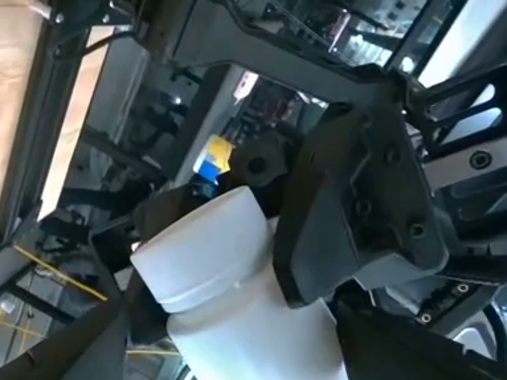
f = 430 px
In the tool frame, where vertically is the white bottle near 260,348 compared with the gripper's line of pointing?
To bring the jaws onto the white bottle near 260,348 vertically in the wrist view, the gripper should travel 0.1 inches down.
